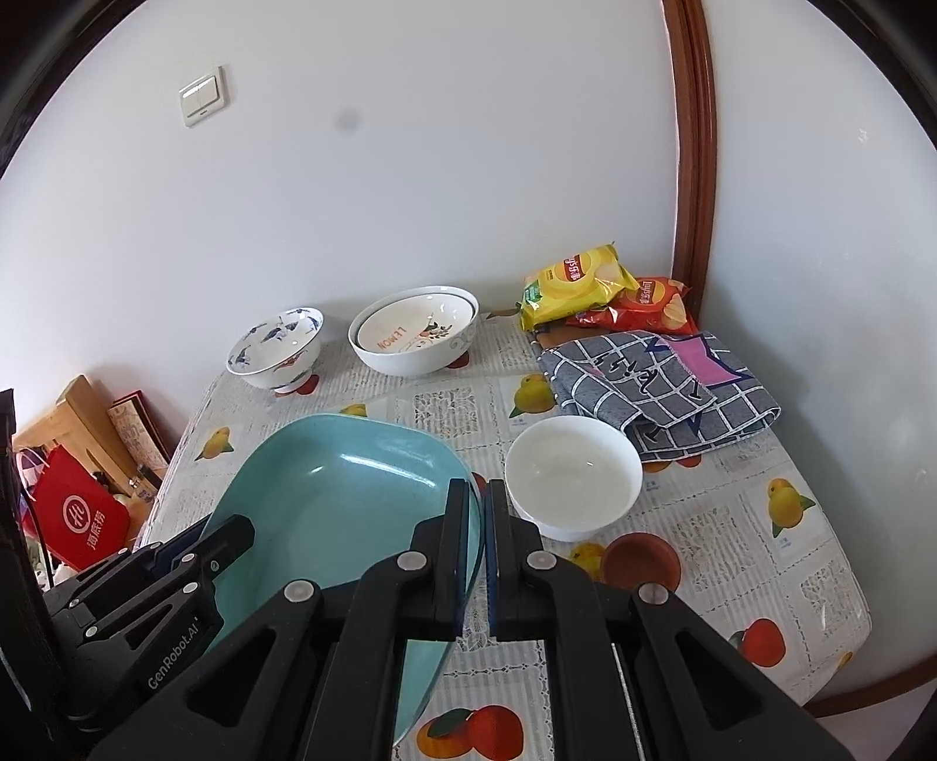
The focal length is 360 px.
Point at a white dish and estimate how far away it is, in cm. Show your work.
Position in the image: (411, 323)
Edge pixels: (356, 341), (471, 305)
Size in the image = √((471 - 356)² + (341 - 305)²) = 121 px
True size ≈ 18.5 cm
Depth = focal length × true size / size in the image = 360 × 18.5 / 121 = 55.0 cm
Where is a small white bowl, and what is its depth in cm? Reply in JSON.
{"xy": [574, 474], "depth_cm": 34.7}
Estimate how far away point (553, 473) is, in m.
0.346
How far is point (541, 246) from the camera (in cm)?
58.7
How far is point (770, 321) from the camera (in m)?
0.437
